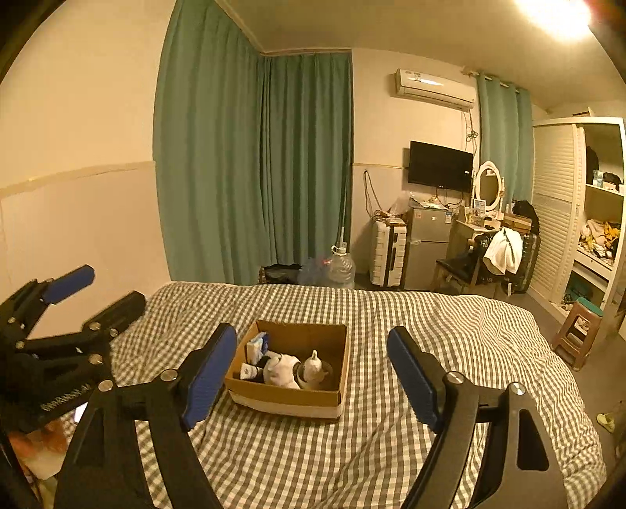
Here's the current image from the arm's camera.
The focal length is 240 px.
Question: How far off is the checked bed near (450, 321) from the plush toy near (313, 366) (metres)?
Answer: approx. 0.402 m

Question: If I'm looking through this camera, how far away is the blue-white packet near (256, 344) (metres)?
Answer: approx. 0.491 m

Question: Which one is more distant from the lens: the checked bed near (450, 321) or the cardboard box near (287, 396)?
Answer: the checked bed

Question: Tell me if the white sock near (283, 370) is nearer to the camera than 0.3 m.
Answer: no

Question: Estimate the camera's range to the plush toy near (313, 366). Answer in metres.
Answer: approx. 0.472 m

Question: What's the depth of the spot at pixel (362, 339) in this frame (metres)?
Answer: approx. 0.604 m

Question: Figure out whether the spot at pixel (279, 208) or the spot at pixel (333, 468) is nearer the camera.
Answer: the spot at pixel (333, 468)

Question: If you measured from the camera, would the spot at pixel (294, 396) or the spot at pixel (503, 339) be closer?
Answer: the spot at pixel (294, 396)

